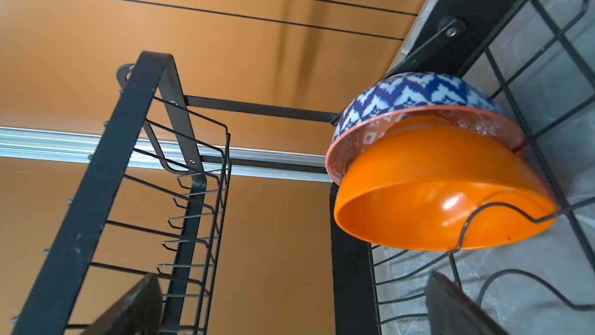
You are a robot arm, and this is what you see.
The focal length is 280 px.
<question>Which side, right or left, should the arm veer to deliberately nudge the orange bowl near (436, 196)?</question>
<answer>right</answer>
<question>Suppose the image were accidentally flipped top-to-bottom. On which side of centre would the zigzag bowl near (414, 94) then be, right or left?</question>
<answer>right</answer>
